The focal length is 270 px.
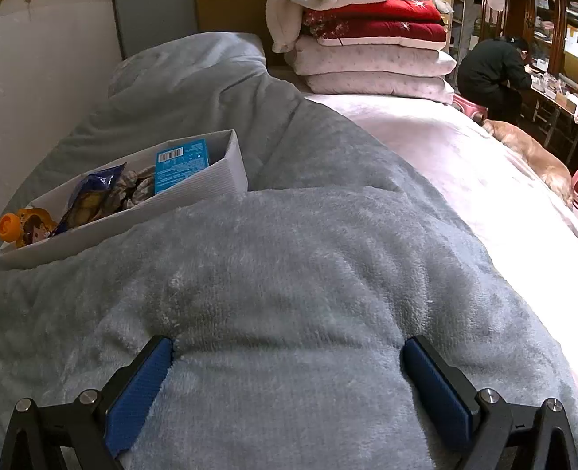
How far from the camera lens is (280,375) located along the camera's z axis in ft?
0.263

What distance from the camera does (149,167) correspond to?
301 millimetres

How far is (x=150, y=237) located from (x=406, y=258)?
14.4 cm

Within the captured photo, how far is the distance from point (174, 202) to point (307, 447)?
202 mm

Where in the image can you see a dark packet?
(90,201)

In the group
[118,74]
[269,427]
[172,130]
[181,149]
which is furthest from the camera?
[118,74]

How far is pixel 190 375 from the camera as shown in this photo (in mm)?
86

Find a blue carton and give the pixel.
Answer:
(181, 164)

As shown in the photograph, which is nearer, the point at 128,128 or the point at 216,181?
the point at 216,181

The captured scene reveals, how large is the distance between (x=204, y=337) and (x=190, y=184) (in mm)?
150

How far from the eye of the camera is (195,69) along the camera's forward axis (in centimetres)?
51.6

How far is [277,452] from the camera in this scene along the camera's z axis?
5.7 cm

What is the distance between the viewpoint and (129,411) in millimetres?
59

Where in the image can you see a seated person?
(493, 72)

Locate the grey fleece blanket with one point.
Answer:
[294,285]

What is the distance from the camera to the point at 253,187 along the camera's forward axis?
33.6 centimetres

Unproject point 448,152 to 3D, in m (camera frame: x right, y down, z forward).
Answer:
(0.363, -0.196, 0.526)

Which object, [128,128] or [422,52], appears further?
[422,52]

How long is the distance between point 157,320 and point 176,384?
35 millimetres

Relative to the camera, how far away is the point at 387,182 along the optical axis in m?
0.242

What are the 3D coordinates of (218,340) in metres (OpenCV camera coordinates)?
(-0.027, 0.040, 0.096)
